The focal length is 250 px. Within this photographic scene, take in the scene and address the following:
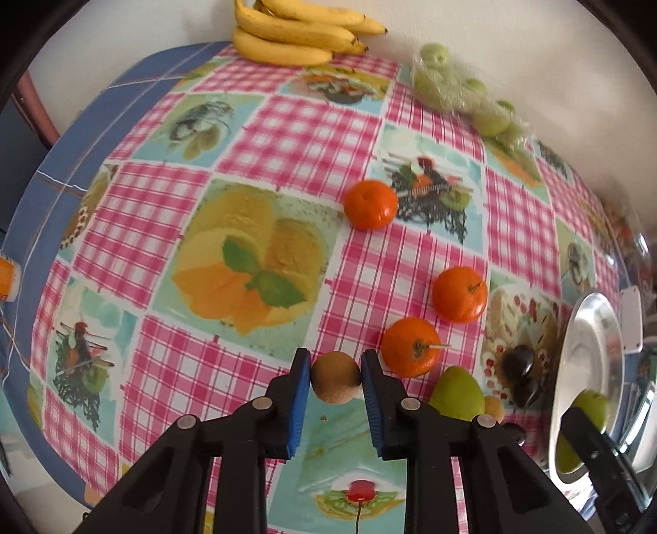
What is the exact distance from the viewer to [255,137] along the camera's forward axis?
0.20 m

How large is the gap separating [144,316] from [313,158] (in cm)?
18.5

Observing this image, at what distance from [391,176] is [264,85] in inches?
7.75

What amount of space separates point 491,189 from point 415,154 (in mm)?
92

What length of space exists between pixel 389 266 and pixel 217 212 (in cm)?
13.6

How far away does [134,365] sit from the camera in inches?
5.34

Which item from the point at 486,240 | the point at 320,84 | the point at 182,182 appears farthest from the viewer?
the point at 320,84

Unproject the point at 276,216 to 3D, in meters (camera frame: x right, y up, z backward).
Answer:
(-0.041, 0.054, -0.177)

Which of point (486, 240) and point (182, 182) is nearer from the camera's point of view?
point (182, 182)

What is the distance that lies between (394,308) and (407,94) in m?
0.28

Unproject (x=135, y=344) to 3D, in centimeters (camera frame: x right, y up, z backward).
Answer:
(-14.4, -4.0, -13.9)

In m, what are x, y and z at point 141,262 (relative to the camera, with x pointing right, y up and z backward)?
(-0.150, 0.021, -0.155)

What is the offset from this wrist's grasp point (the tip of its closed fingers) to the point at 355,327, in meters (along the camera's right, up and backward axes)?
(0.015, 0.009, -0.033)

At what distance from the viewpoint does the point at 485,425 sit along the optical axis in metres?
0.06

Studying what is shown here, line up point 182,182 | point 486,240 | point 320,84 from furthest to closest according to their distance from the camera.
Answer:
point 320,84 → point 486,240 → point 182,182

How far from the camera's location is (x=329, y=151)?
0.652 feet

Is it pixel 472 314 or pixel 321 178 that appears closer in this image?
pixel 472 314

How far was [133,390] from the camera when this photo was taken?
0.13 m

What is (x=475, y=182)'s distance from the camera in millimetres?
213

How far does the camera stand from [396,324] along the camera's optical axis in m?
0.15

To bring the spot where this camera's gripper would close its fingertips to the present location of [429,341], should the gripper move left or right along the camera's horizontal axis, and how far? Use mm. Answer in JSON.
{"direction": "right", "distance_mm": 55}

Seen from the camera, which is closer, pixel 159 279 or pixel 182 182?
pixel 159 279

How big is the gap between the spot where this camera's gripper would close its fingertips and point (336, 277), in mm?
59

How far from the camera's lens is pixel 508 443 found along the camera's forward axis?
53 millimetres

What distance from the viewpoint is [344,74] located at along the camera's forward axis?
24.5 centimetres

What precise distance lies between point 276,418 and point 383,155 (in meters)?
0.22

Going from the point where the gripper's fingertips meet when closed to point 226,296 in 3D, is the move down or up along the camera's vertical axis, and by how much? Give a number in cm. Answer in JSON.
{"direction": "up", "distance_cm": 3.0}
